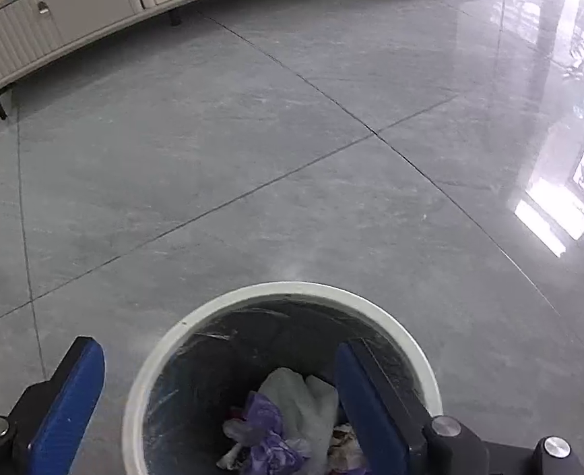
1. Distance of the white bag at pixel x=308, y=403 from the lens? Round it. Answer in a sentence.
The camera is 41cm from the white bag at pixel x=308, y=403.
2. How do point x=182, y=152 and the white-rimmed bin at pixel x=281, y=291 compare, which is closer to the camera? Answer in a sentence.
Pretty sure it's the white-rimmed bin at pixel x=281, y=291.
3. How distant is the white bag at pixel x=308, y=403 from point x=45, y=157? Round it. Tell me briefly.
approx 96cm
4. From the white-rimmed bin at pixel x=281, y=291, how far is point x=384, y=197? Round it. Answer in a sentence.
The distance is about 47cm.
